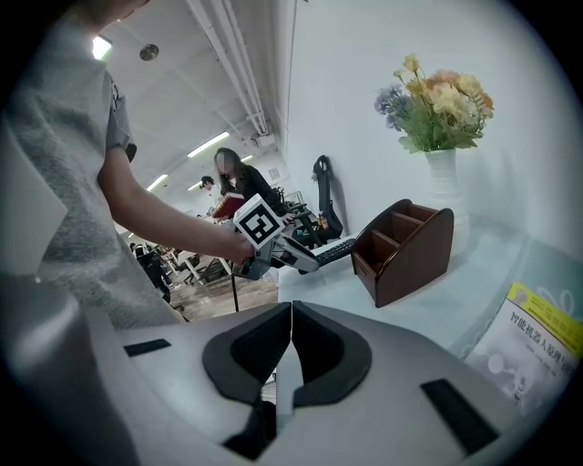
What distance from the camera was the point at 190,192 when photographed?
162.99 inches

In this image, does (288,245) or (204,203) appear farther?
(204,203)

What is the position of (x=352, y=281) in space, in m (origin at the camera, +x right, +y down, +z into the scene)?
(0.124, 0.095, 0.261)

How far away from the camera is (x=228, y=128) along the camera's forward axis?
10.029 feet

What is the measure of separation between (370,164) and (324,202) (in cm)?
70.3

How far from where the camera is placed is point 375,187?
2.362ft

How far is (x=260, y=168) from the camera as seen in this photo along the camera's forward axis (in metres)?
4.436

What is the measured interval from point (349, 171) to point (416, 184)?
0.603 m

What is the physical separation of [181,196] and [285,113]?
4.491 m

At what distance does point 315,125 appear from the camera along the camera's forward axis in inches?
45.22

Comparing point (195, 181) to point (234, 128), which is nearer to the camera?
point (234, 128)

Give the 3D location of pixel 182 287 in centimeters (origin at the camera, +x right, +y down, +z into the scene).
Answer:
(-259.7, 122.7, 265.0)

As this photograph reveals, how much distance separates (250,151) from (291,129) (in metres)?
2.686

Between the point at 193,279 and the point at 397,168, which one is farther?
the point at 193,279

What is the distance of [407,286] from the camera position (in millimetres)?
169

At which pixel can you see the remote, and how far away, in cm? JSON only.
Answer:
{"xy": [334, 251], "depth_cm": 31.4}

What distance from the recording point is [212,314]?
1476 mm

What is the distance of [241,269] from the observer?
0.276m
